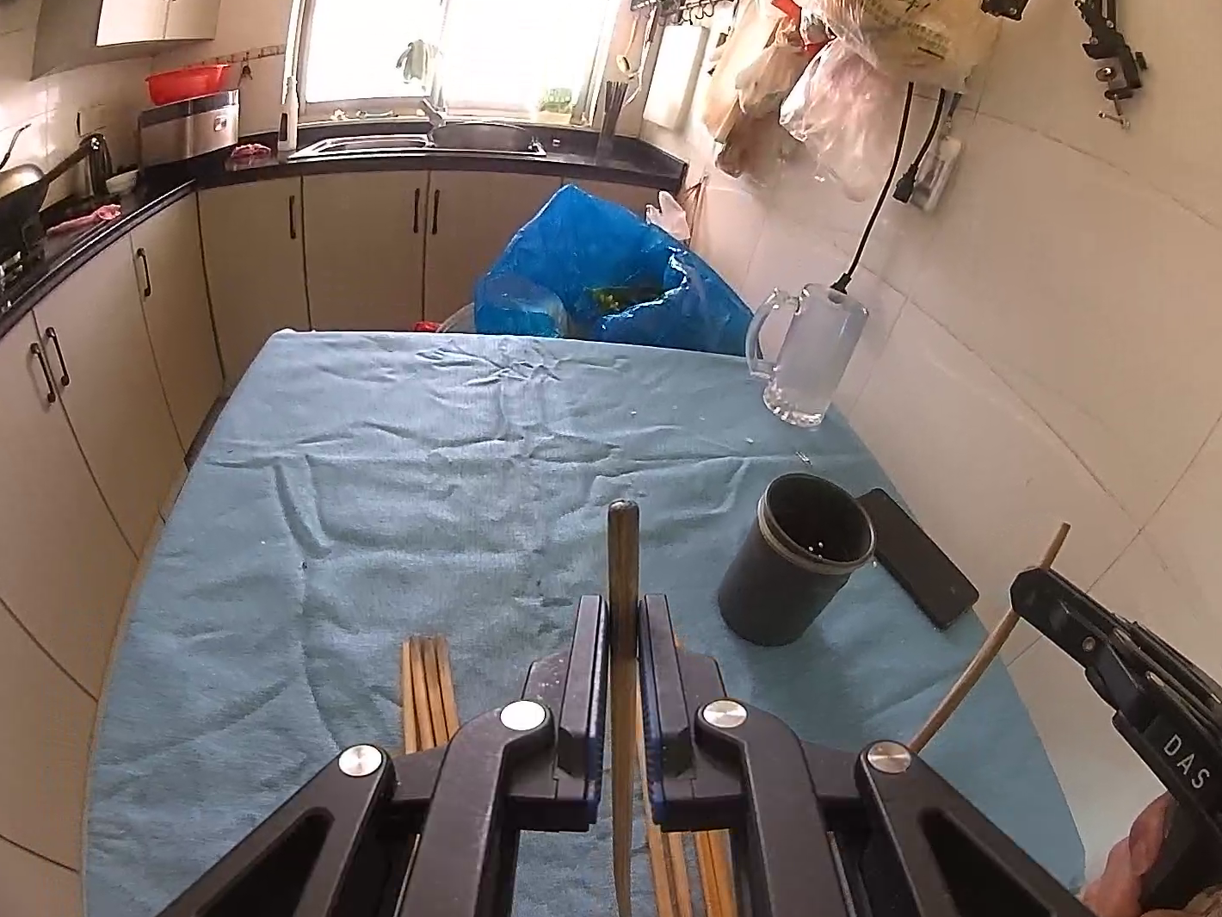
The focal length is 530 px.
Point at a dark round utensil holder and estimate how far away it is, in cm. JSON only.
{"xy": [800, 560], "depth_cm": 29.7}
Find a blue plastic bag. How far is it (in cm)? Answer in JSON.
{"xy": [612, 276], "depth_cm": 86.6}
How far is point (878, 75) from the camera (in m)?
0.537
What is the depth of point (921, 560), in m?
0.446
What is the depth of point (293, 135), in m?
1.175
